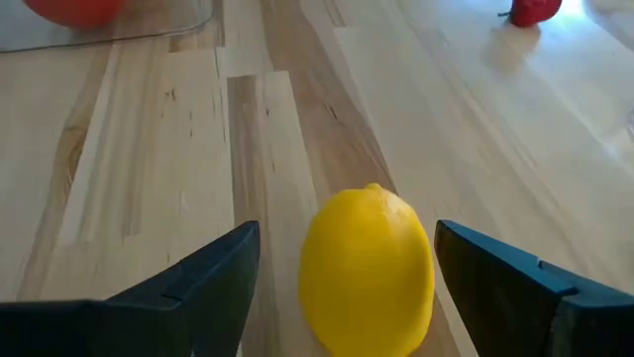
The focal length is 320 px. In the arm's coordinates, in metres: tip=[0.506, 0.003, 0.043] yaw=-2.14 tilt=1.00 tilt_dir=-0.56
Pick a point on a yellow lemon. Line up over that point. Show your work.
Yellow lemon: pixel (367, 262)
Where the gripper would land: (353, 234)
Offset right in the picture ≈ 0.005 m
Offset up in the picture ≈ -0.009 m
Picture right, in the arm's axes = (cos(yaw), sin(yaw)) = (cos(-2.14), sin(-2.14)) = (-0.539, -0.842)
Picture up, in the arm's axes = (-sin(yaw), cos(yaw)) = (0.842, -0.539)
Move = offset right × picture right + offset up × picture up = 0.005 × (-0.539, -0.842) + (-0.009) × (0.842, -0.539) = (-0.010, 0.001) m
Target = tip + move = (0.506, 0.003) + (-0.010, 0.001) = (0.496, 0.004) m
Distance to move = √((-0.010)² + 0.001²) = 0.010 m
Lined up before the move (within 0.02 m)? 0.010 < 0.02, so yes
